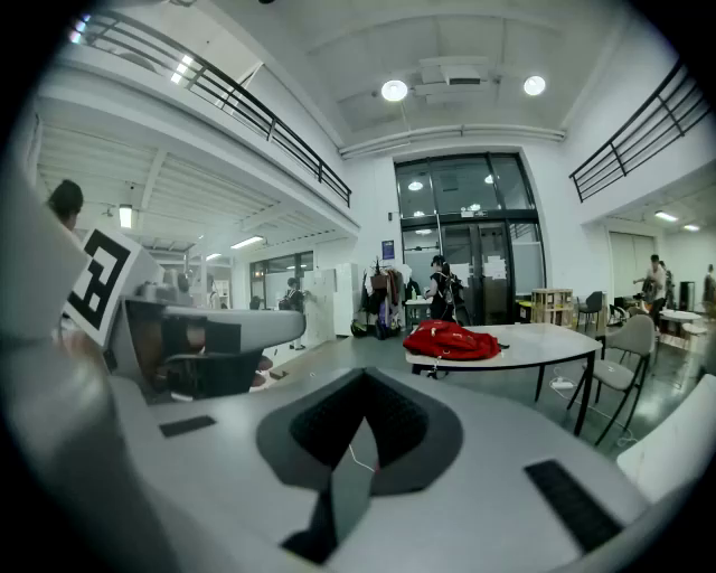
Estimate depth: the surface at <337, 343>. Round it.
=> The depth of the surface at <337, 343> is 355 centimetres.
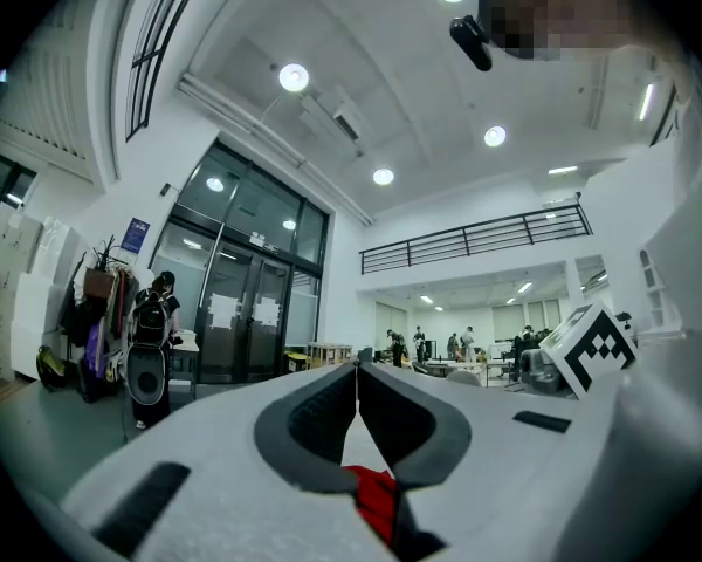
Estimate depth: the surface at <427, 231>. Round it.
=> The depth of the surface at <427, 231> is 453 centimetres.
